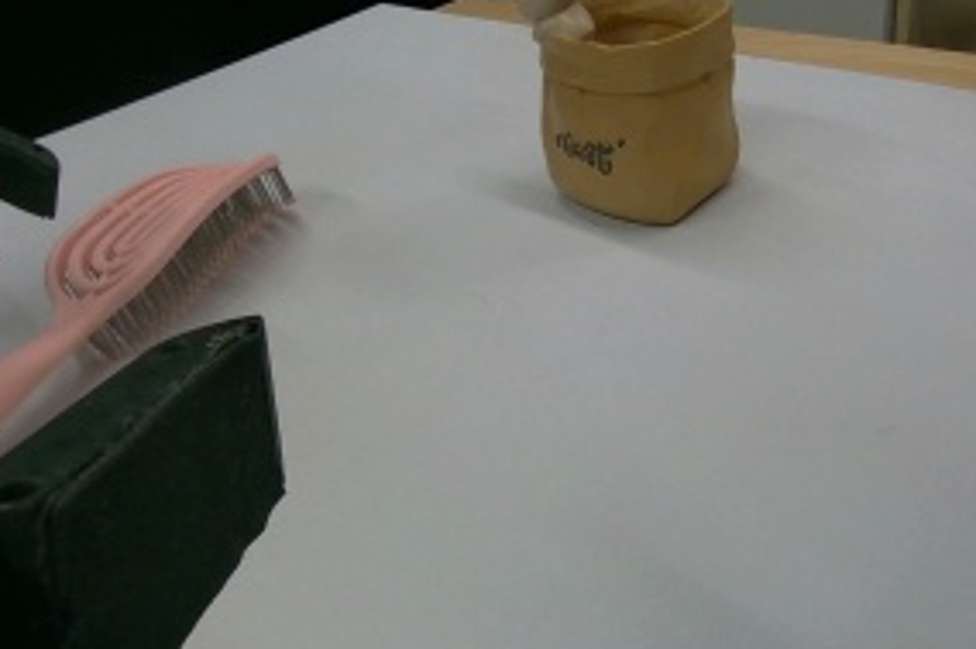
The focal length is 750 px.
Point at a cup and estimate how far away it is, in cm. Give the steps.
Position in the image: (637, 101)
Edges: (546, 109), (731, 103)
Span in pixels = √((731 - 546)² + (109 - 103)²) = 185 px
True span ≈ 7.4 cm
Distance = focal length × true span / span in pixels = 750 × 7.4 / 185 = 30.0 cm
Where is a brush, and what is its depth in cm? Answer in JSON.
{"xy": [163, 242], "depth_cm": 29.4}
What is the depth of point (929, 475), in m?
0.19
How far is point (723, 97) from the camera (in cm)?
29.2
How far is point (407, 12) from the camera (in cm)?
65.6
